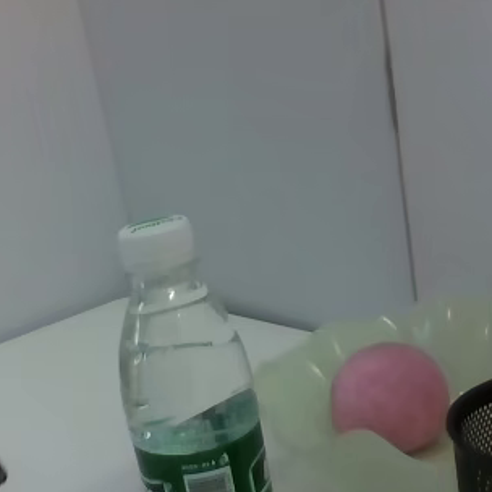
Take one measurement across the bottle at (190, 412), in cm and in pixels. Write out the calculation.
Physical size: about 5.8 cm
Endpoints: (129, 425), (256, 399)
Size in pixels = sqrt((256 - 129)^2 + (425 - 399)^2) = 130 px
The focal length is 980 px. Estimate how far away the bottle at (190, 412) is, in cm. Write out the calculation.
Distance from the camera = focal length * physical size / size in pixels = 980 * 5.8 / 130 = 43.7 cm
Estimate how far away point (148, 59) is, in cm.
85.8
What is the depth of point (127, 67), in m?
0.892
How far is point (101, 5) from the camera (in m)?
0.893
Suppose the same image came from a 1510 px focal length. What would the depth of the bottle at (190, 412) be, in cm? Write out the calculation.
Distance from the camera = focal length * physical size / size in pixels = 1510 * 5.8 / 130 = 67.4 cm
